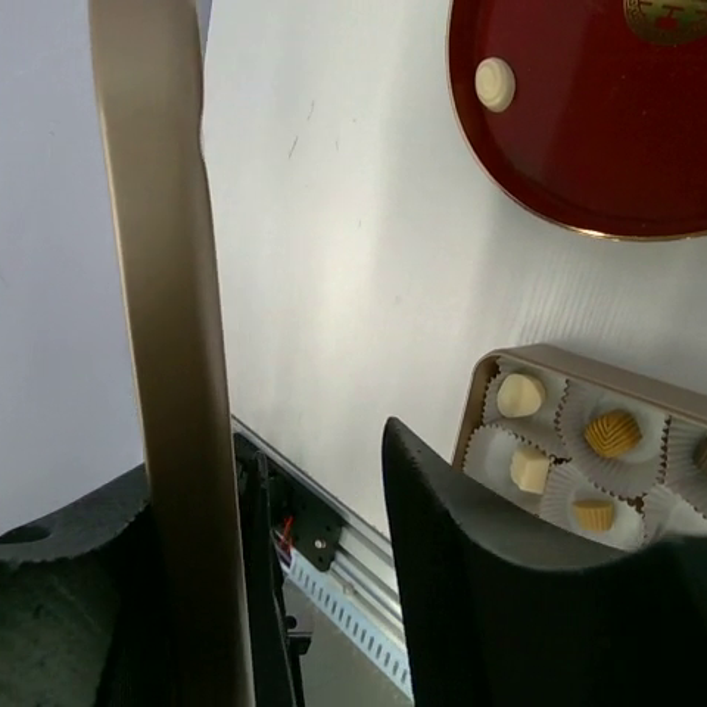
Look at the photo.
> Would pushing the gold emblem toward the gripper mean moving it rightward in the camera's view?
no
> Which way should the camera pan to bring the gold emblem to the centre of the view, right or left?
right
